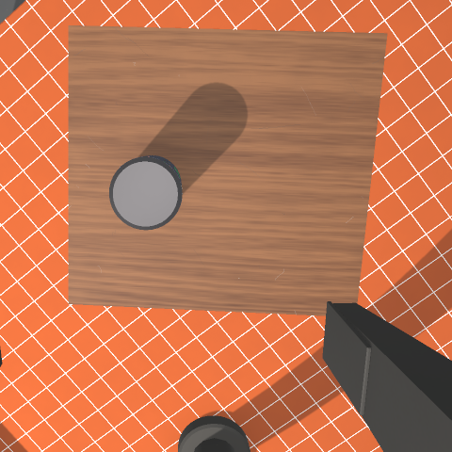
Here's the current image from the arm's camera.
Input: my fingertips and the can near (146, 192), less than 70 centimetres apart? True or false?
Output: true
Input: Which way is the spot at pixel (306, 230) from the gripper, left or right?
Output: For the spot at pixel (306, 230), it's right.
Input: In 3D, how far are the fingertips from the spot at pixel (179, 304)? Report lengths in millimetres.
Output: approx 429 millimetres
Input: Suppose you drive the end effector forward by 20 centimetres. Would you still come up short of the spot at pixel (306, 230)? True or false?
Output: true
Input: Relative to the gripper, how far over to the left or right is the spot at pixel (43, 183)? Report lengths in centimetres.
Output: 13.4 centimetres to the left to line up with the spot at pixel (43, 183).
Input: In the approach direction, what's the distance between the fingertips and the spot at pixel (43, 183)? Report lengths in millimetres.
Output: About 413 millimetres, forward only.
